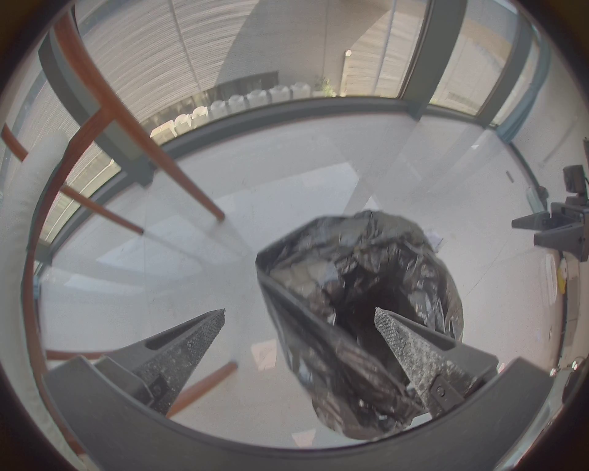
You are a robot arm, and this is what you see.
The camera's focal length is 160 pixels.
Which object, pixel (333, 165) or pixel (205, 362), has more distance to the camera?
[A] pixel (333, 165) [B] pixel (205, 362)
[A]

I want to know how far pixel (197, 224) is from the camera.
[A] 45.6 cm [B] 29.9 cm
[A]

What distance is pixel (237, 178) from the camera at?
[A] 51.3 cm [B] 107.1 cm
[A]

Tell me how far into the scene pixel (347, 190) sits, measured from the camera.
[A] 25.2 cm [B] 48.7 cm [C] 94.3 cm
[B]

